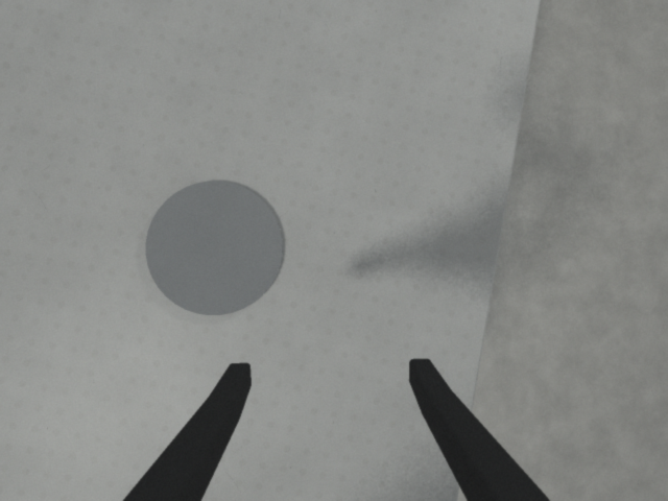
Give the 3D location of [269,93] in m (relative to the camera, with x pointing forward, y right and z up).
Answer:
(0.284, -0.043, 0.106)

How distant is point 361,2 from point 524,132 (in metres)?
0.822

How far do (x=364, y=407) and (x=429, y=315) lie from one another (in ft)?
0.247

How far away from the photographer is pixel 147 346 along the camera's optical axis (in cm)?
27.3

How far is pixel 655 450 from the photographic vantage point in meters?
0.974

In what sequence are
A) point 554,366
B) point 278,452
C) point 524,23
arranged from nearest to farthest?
point 278,452 < point 524,23 < point 554,366

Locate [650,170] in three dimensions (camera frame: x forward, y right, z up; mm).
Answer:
(999, 755, 190)

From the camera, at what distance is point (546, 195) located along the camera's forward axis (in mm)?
981

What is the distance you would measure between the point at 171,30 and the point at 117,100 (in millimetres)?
60

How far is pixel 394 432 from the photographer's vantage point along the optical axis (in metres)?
0.280

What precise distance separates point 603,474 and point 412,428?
3.188 ft

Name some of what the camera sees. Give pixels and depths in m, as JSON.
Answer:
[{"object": "coaster", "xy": [214, 247], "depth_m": 0.274}]

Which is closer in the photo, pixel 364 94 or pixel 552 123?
pixel 364 94

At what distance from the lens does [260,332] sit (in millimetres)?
278

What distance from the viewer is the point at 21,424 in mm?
266

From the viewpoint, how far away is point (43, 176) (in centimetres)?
27.3

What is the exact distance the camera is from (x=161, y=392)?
0.893 ft

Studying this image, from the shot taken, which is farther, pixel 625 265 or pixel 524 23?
pixel 625 265
